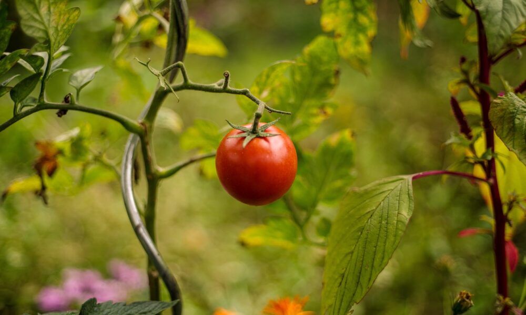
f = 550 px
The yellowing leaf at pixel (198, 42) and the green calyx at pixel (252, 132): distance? 24.8 centimeters.
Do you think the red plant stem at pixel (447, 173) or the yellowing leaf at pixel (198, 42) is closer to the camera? The red plant stem.
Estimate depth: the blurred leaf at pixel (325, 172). 52.0 centimeters.
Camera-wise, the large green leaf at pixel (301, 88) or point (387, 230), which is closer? Point (387, 230).
